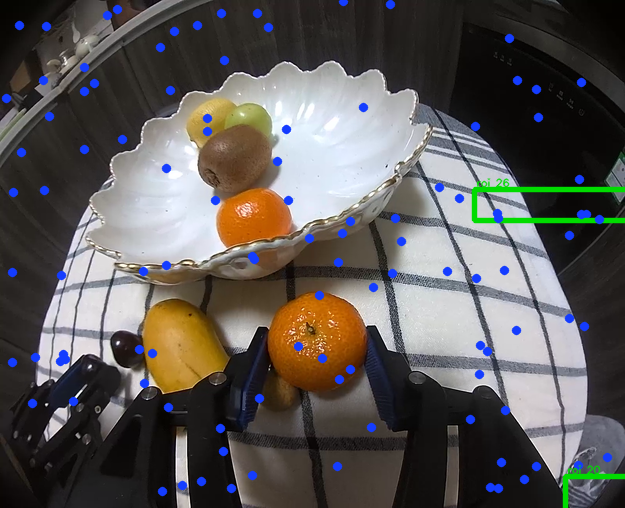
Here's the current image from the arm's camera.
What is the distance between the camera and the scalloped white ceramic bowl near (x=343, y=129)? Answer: about 20.8 cm
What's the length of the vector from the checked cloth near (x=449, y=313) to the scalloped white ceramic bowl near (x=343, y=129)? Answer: about 19.0 cm
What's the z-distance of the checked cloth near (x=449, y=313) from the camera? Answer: about 13.2 cm
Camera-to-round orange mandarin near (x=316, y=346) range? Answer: about 9.3 cm
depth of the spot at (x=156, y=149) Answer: about 20.0 cm
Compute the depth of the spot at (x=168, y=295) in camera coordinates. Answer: about 15.9 cm
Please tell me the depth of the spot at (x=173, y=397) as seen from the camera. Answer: about 6.6 cm
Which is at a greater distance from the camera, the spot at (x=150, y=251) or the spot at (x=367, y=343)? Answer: the spot at (x=150, y=251)
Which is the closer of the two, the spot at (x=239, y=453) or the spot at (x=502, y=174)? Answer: the spot at (x=239, y=453)
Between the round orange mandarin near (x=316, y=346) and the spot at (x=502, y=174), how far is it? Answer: about 25.9 cm
